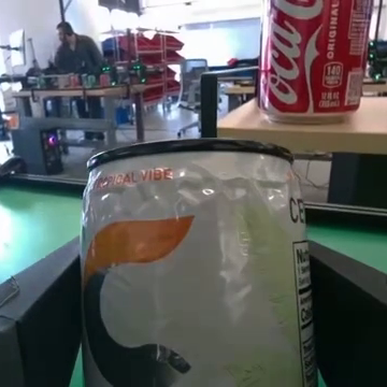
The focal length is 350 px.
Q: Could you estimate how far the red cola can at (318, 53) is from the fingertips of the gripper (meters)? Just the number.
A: 0.15
